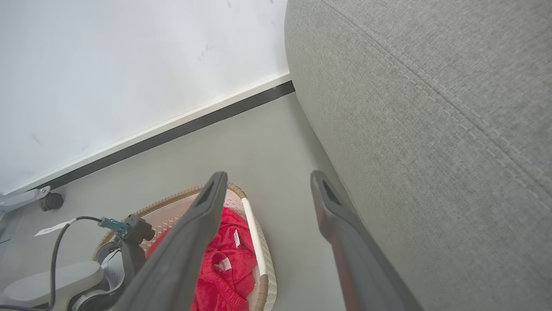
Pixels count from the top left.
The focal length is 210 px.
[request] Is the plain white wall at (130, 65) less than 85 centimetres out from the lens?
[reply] yep
